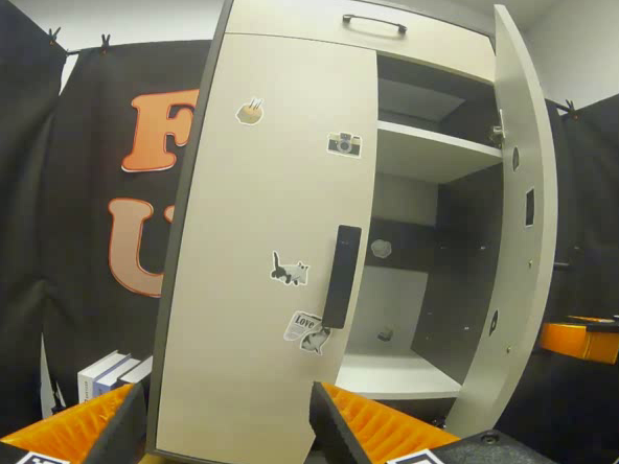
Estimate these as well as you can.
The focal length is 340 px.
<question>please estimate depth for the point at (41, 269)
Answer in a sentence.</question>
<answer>The camera sees the point at (41, 269) at a depth of 85.7 cm.</answer>
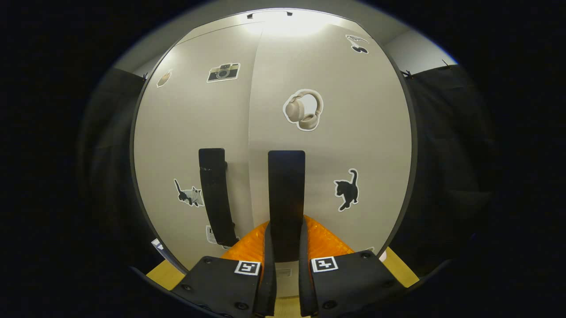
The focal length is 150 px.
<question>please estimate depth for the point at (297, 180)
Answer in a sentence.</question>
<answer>The camera sees the point at (297, 180) at a depth of 12.2 cm.</answer>
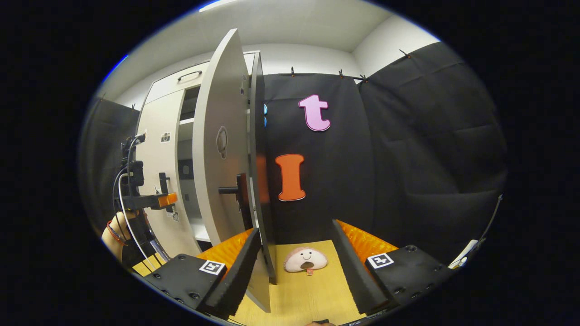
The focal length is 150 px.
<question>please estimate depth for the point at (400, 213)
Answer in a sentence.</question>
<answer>The camera sees the point at (400, 213) at a depth of 71.3 cm.</answer>
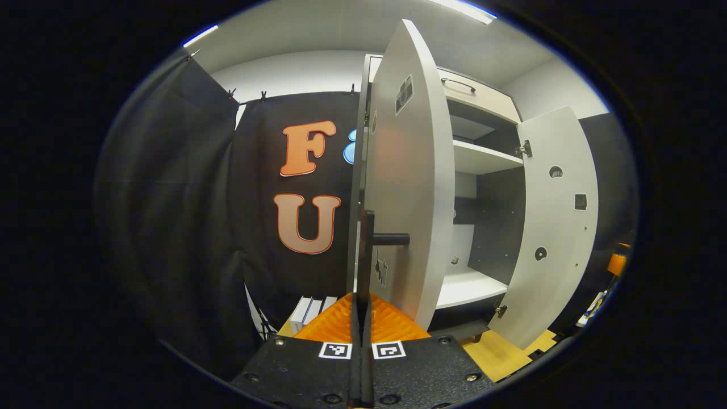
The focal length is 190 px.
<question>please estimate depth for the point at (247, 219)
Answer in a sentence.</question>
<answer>The camera sees the point at (247, 219) at a depth of 25.3 cm.</answer>
